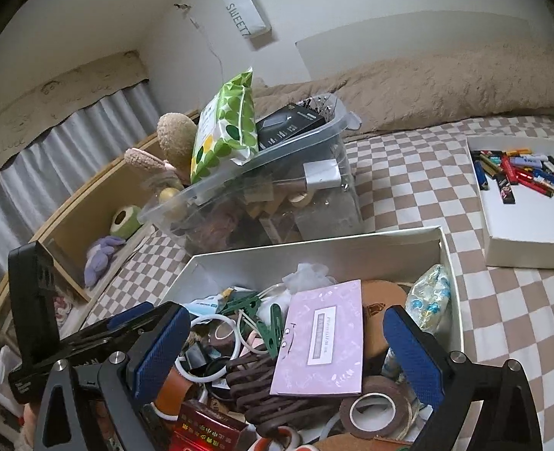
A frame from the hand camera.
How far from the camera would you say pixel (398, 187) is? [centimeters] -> 40.3 centimeters.
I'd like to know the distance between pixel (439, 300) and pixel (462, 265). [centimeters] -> 17.2 centimeters.
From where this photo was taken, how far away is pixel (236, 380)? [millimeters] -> 154 millimeters.
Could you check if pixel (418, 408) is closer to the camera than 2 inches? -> No.
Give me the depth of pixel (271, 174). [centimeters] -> 30.8 centimeters.
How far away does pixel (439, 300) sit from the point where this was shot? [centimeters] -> 11.5 centimeters.
